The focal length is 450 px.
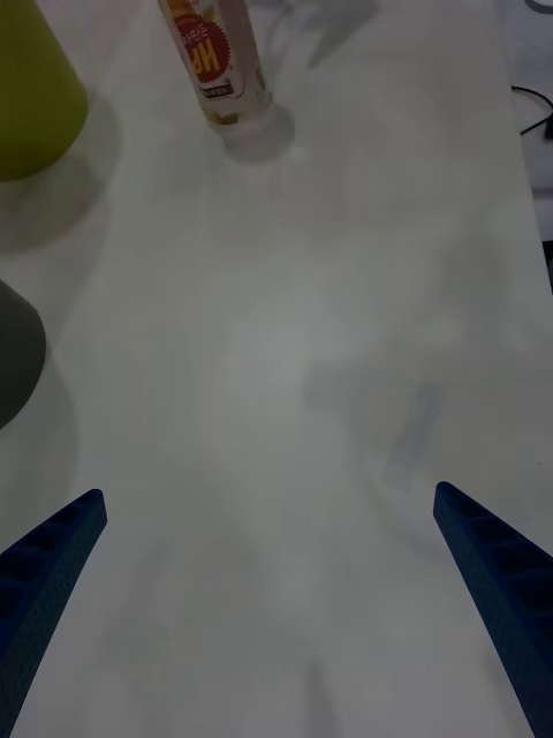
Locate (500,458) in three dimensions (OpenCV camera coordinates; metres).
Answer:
(0.156, 0.060, 0.312)

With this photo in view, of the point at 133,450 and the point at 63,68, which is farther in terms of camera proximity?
the point at 63,68

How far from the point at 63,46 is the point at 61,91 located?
152 mm

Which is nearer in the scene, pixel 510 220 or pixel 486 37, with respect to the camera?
pixel 510 220

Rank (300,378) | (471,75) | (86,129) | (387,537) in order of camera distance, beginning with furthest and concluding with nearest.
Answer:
1. (86,129)
2. (471,75)
3. (300,378)
4. (387,537)

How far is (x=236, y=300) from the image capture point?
39.3 centimetres

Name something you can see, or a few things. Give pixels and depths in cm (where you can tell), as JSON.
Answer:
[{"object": "plastic bottle", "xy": [226, 70], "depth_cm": 37.9}, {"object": "gray bin", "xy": [15, 358]}, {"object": "green bin", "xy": [29, 92], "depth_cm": 43.3}]

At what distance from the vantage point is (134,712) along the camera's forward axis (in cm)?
30.6

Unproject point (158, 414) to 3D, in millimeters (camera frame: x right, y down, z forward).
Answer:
(-96, 36, 375)

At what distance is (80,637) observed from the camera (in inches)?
12.94

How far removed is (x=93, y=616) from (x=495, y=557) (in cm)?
31.7

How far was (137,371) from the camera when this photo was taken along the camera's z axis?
0.391 meters

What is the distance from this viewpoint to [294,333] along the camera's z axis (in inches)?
14.64

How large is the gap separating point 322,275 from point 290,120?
0.176 metres

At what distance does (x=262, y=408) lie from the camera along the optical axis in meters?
0.357

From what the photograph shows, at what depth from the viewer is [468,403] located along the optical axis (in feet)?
1.075

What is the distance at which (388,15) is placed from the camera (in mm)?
459

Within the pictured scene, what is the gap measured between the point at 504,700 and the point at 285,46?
594 millimetres
